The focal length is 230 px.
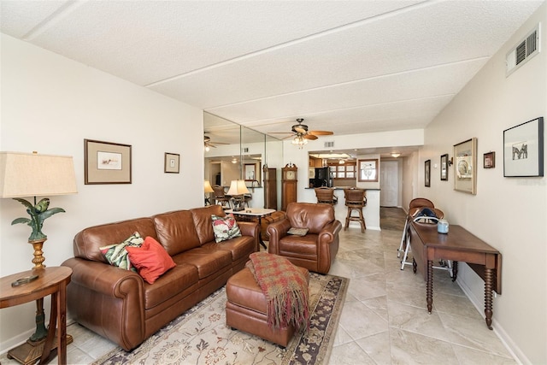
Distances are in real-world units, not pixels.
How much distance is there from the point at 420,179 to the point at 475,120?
137 inches

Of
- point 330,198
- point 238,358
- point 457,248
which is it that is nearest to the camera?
point 238,358

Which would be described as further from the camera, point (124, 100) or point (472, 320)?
point (124, 100)

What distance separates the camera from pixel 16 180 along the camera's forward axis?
1.48m

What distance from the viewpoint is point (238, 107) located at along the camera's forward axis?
3.65 metres

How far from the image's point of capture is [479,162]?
2.37 metres

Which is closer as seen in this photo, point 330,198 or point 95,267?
point 95,267

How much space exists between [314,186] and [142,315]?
5650 mm

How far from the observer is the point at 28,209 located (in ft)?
5.55

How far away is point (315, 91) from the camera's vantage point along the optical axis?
2.97 m

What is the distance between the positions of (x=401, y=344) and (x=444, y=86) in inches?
115

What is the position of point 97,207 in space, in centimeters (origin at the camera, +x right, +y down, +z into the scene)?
(-188, 26, 241)

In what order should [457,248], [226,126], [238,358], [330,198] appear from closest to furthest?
1. [238,358]
2. [457,248]
3. [226,126]
4. [330,198]

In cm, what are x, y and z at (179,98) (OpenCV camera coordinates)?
(-137, -122, 328)

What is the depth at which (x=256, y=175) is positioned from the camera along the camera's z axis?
5.61 m

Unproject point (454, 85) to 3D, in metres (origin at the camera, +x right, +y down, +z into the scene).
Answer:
(2.21, -1.19, 2.76)

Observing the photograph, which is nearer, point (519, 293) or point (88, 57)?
point (519, 293)

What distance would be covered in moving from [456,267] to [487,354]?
138 centimetres

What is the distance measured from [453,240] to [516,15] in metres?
1.86

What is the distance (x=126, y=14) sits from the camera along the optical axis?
5.20ft

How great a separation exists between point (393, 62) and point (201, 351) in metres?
3.08

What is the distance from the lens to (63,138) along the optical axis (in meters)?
2.15

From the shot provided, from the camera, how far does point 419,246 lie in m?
2.40
